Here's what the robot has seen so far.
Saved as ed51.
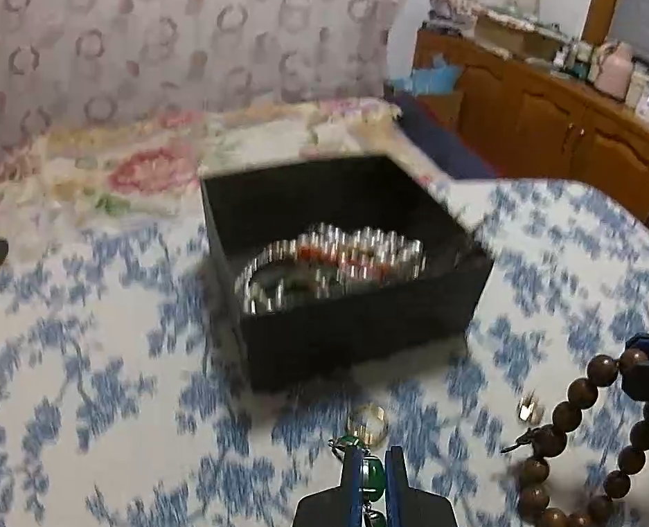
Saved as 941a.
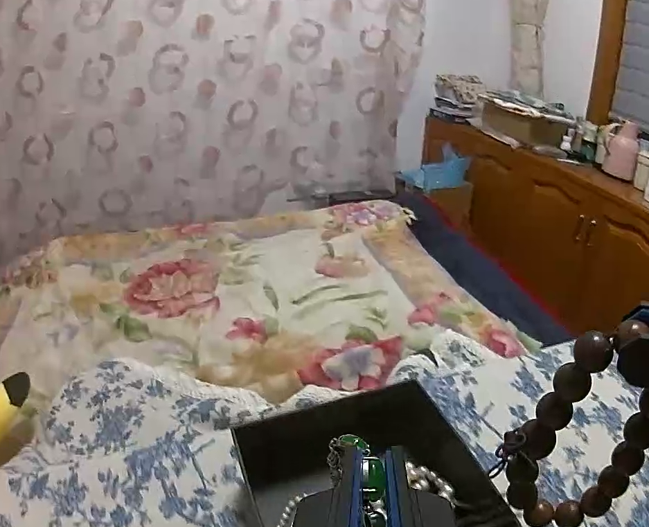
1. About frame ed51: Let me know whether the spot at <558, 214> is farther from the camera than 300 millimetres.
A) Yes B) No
A
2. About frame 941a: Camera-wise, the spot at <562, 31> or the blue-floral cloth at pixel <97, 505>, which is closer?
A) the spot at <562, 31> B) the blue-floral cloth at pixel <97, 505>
B
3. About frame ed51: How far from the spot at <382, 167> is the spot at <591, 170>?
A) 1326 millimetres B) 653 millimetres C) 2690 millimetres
A
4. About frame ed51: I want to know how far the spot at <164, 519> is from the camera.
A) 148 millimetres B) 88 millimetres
A
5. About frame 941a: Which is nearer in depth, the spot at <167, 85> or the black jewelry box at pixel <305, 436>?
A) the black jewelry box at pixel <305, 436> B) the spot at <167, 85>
A
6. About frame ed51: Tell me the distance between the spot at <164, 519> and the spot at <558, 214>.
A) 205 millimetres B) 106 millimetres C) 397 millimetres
C
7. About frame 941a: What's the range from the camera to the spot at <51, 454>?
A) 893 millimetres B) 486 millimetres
B
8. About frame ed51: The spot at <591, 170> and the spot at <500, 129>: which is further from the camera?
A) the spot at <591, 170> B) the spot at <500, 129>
B
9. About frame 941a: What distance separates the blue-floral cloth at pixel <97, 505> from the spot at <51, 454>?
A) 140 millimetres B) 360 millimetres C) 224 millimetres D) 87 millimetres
B
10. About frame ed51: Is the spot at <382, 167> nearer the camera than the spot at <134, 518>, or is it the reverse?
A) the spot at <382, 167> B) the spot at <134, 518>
B
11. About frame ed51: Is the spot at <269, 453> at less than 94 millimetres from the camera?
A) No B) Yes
A
